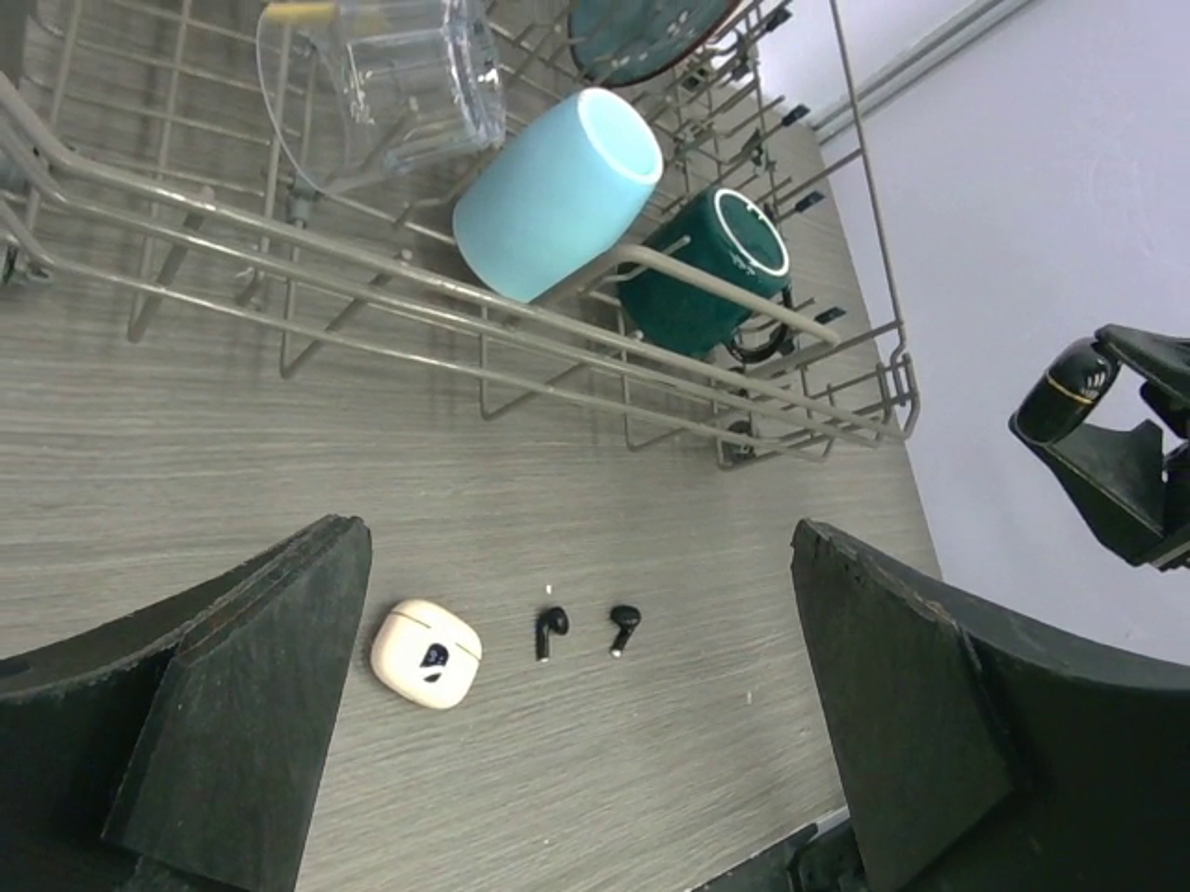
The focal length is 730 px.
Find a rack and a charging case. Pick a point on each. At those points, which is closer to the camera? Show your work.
Rack: at (196, 212), depth ≈ 20.4 cm
Charging case: at (428, 651), depth ≈ 34.6 cm
Comparison: 20.4 < 34.6
Answer: rack
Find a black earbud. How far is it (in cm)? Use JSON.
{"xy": [551, 621], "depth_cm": 41.6}
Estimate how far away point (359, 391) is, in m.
0.390
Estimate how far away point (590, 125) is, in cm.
35.5
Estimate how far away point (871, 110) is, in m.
0.885
